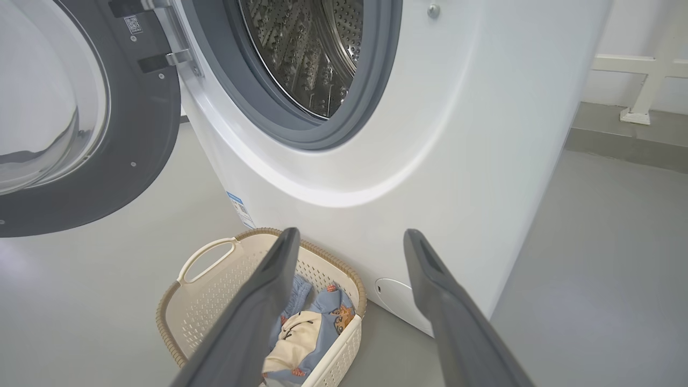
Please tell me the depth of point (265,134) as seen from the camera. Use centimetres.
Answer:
The depth is 41.7cm.
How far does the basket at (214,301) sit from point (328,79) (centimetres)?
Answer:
Around 53.8cm.
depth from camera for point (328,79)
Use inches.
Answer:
Maybe 24.3in.
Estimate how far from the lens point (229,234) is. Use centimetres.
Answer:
I'd say 72.4cm.
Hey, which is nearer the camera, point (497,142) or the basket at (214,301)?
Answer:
Point (497,142) is closer.
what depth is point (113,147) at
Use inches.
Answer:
Close to 15.8in.
